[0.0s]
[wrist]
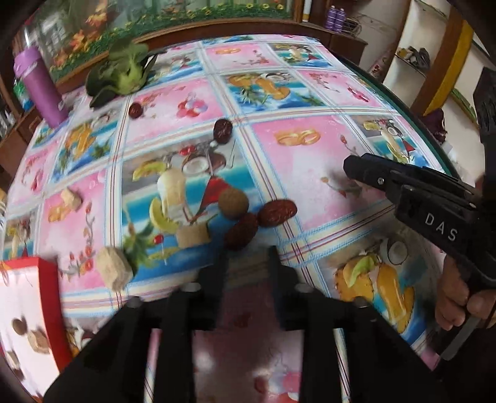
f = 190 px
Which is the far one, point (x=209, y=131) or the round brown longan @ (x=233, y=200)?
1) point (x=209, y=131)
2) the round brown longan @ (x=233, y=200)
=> 1)
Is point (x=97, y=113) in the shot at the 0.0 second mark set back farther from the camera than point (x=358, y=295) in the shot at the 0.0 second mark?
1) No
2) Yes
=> 2)
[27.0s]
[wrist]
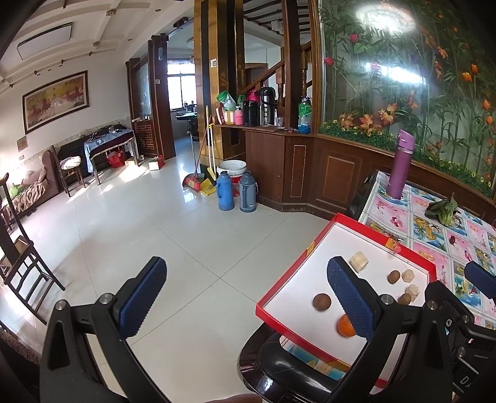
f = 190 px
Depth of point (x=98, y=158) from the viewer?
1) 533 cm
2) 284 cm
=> 2)
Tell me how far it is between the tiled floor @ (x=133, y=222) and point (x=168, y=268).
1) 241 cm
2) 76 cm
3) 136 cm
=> 2)
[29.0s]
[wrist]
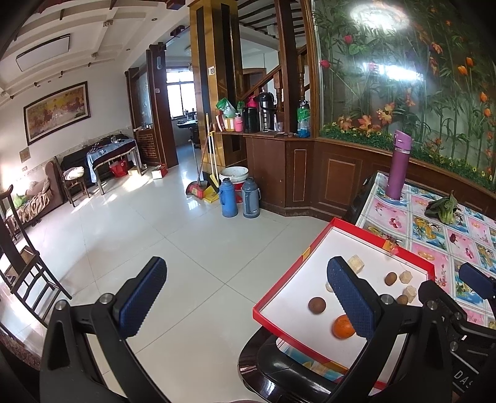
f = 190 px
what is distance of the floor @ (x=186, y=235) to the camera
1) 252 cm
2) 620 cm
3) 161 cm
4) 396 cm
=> 3)
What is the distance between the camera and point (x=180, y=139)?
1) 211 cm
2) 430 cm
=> 2)
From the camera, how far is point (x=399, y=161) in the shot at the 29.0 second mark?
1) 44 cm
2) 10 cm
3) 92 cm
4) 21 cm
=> 1)
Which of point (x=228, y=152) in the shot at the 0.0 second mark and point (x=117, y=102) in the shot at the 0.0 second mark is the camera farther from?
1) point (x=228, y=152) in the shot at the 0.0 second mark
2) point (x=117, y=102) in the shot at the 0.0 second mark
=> 2)
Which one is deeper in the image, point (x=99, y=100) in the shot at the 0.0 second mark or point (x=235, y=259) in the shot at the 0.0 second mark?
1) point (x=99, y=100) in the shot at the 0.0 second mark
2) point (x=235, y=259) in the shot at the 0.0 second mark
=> 1)
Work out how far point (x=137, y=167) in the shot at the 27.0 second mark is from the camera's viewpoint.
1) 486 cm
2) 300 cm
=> 2)
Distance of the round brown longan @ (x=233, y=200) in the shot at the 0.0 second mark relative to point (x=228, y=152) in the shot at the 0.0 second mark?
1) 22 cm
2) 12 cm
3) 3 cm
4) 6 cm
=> 4)
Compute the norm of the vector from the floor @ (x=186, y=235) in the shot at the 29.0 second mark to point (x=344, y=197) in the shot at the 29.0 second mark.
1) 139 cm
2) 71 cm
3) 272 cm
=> 1)
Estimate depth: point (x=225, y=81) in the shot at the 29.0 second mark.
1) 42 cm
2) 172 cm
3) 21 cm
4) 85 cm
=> 2)
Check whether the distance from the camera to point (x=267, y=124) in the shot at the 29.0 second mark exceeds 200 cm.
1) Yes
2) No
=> 2)
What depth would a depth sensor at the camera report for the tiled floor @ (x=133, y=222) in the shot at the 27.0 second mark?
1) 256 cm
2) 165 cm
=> 2)
